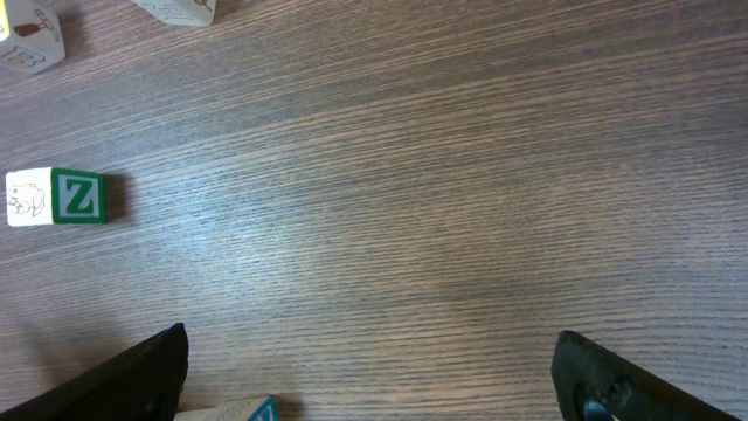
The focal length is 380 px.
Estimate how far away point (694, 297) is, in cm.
15.5
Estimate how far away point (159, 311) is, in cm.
21.1
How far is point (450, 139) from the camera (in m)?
0.178
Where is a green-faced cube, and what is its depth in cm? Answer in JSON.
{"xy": [53, 194], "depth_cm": 19.3}
